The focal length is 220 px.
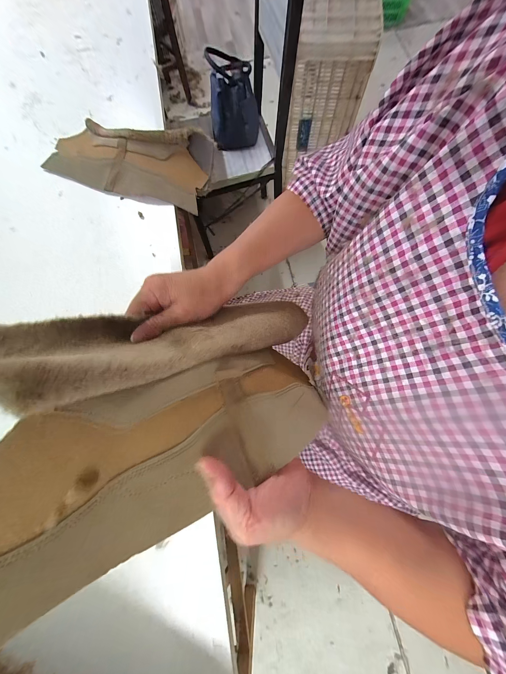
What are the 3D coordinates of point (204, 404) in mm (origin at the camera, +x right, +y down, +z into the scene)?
(-41, 56, 182)

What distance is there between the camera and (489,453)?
0.480 ft

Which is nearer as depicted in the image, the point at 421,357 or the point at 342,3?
the point at 421,357

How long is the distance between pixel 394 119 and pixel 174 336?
0.894 ft

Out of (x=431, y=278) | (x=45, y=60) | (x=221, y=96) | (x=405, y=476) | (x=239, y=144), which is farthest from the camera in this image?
(x=239, y=144)

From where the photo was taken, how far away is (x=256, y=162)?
91.4cm

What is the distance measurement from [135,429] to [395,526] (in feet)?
0.848

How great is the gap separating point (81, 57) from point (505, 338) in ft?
3.511

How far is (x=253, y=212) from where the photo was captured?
4.404 feet

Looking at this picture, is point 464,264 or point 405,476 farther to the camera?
point 405,476

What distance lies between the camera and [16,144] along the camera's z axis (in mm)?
489

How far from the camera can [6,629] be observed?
11.2 centimetres

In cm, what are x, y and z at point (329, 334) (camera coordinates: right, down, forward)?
(8.5, -0.3, 24.5)

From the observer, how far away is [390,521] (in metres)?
0.215

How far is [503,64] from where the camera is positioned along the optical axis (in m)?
0.128

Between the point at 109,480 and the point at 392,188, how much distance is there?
328mm

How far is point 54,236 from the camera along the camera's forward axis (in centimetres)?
42.4

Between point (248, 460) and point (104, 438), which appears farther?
point (248, 460)

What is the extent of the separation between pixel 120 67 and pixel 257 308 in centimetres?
86.0

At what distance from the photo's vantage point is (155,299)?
0.743ft

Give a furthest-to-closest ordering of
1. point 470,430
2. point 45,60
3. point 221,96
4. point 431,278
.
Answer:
point 221,96
point 45,60
point 431,278
point 470,430

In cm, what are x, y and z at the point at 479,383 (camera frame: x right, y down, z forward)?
(15.8, 3.2, 15.2)

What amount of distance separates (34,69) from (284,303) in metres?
0.911
